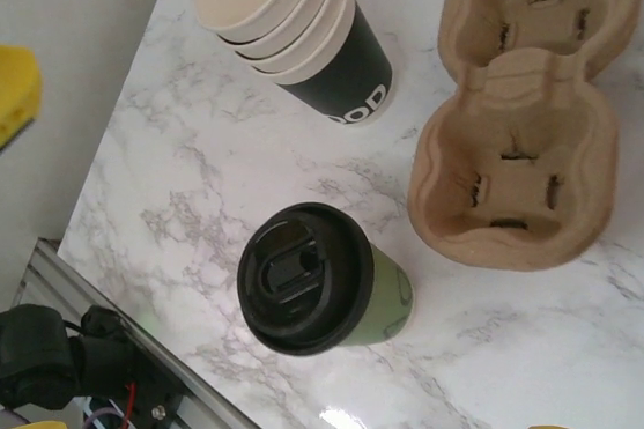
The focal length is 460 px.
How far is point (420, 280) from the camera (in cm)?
33.3
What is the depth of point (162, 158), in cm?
55.2
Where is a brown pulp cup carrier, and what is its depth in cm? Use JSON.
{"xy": [516, 171], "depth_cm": 28.6}
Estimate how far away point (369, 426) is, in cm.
33.4
